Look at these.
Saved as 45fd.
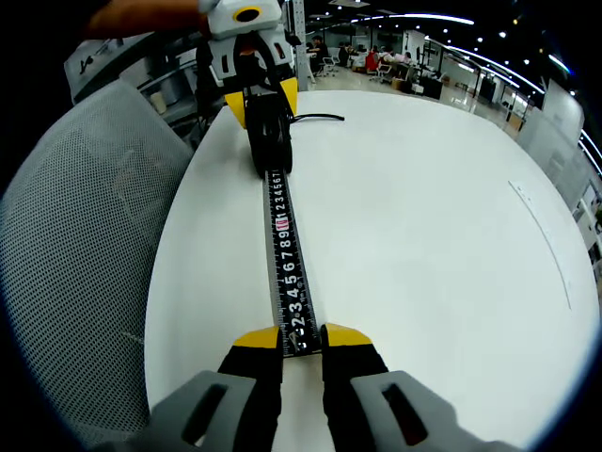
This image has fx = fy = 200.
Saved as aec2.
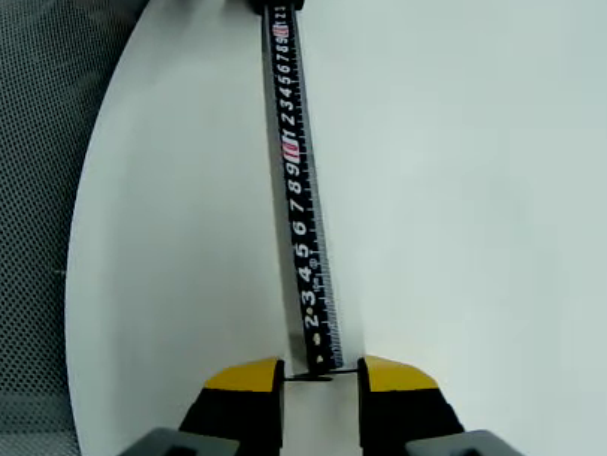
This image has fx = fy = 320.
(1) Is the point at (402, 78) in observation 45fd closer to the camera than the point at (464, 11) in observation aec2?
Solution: No.
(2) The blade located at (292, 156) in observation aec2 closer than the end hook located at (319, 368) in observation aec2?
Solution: No.
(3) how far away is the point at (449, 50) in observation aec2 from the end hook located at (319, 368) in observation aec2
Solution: About 0.218 meters.
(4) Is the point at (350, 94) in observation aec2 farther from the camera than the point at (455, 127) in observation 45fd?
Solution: No.
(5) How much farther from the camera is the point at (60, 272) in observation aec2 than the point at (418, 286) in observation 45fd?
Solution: 0.022 meters.
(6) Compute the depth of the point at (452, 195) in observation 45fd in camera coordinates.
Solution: About 0.202 meters.
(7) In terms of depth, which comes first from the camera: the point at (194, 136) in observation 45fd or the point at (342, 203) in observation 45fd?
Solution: The point at (342, 203) in observation 45fd.
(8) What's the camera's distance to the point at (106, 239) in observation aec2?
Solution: About 0.159 meters.
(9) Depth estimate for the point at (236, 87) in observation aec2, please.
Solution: About 0.182 meters.
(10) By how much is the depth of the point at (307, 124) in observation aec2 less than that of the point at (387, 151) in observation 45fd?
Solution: 0.089 meters.
